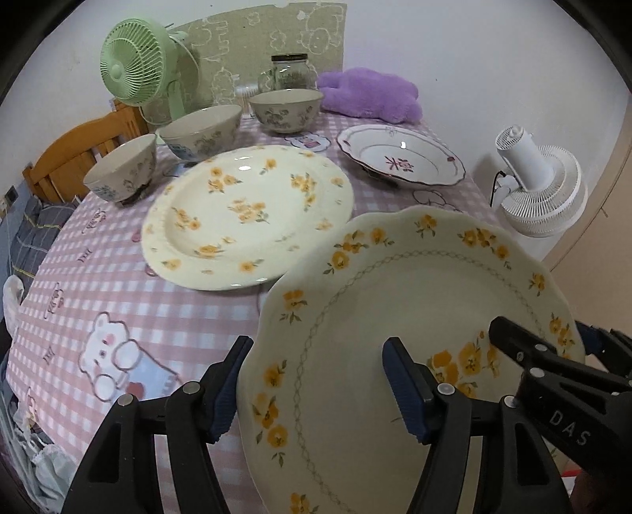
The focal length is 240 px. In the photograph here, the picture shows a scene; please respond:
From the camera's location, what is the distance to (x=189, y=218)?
219 millimetres

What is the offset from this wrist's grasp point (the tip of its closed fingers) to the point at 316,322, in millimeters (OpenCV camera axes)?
(-1, -12, -9)

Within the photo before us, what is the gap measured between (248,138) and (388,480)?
0.460 m

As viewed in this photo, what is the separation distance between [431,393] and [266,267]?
0.404 ft

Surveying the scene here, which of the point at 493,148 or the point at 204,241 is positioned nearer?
the point at 204,241

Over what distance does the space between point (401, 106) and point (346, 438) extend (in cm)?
52.9

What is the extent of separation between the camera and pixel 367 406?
0.372 ft

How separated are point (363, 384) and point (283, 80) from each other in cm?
50.1

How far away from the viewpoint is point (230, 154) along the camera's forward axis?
0.255 m

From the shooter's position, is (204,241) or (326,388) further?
(204,241)

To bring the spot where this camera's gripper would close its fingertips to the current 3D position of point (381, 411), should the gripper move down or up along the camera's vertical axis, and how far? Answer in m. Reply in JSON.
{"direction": "down", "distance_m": 0.036}

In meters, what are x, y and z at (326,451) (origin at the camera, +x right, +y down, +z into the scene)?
(0.004, 0.085, 0.097)

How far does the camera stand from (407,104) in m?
0.377

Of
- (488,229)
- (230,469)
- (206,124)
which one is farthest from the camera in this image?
(206,124)

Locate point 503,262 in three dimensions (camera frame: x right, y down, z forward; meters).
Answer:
(0.130, -0.010, 0.135)

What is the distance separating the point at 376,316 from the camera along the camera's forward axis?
134 millimetres

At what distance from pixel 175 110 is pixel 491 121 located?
2.609ft

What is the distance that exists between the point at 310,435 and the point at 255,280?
99mm

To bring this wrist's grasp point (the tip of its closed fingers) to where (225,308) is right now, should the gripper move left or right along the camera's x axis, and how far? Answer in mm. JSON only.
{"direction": "left", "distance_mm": 72}

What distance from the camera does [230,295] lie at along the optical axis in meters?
0.183

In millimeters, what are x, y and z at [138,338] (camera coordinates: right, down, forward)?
(-151, 51, 157)

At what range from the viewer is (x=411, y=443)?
103 millimetres

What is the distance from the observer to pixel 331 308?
0.417 feet

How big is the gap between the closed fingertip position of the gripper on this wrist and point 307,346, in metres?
0.015

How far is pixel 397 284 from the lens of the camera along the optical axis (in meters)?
0.141

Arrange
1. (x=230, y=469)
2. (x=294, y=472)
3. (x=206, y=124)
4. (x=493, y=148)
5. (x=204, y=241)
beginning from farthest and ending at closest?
1. (x=493, y=148)
2. (x=206, y=124)
3. (x=204, y=241)
4. (x=230, y=469)
5. (x=294, y=472)

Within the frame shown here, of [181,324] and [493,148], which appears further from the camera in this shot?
[493,148]
